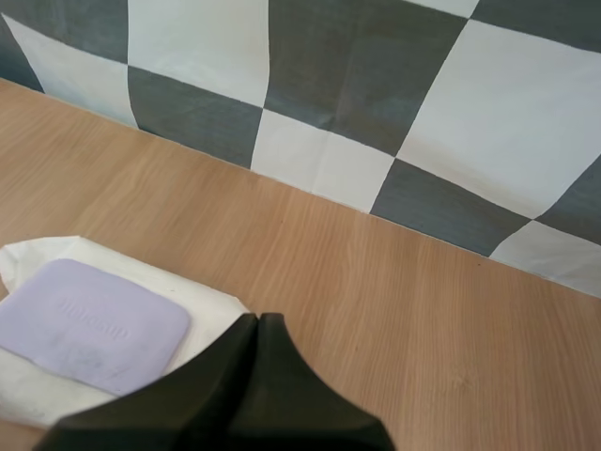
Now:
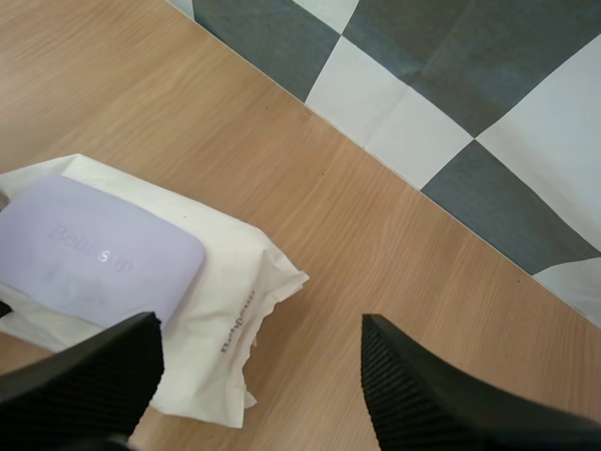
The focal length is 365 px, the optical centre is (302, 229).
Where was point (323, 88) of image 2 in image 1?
[262, 153]
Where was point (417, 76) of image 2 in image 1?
[333, 122]
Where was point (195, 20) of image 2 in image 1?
[140, 128]
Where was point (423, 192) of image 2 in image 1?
[372, 213]
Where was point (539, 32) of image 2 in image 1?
[405, 67]
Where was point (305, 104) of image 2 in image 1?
[251, 170]
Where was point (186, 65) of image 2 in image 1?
[141, 165]
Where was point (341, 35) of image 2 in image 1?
[263, 108]
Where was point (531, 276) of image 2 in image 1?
[488, 257]
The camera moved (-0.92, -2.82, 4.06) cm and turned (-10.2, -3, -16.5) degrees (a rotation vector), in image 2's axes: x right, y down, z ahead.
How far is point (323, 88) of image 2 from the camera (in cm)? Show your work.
Same point in image 1: (262, 153)
Lens distortion: small
Without the rotation = (262, 153) rotated by (10.2, 3, 16.5) degrees = (313, 77)
Disparity in y = 77 - 88 = -11 px
Pixels from centre = 77 - 229 = -152 px
Depth = (focal length · move down - pixels from centre · move ahead) / disparity = (365 · (-2.82) - (-152) · 4.06) / (-11) = (-1029.3 - (-617.12)) / (-11) = -412.18 / (-11) = 37.5 cm
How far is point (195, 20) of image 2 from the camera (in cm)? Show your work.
Same point in image 1: (140, 128)
Lens distortion: small
Without the rotation = (140, 128) rotated by (10.2, 3, 16.5) degrees = (197, 14)
Disparity in y = 14 - 20 = -6 px, too small to triangulate
Depth by eye ≈ 38.7 cm
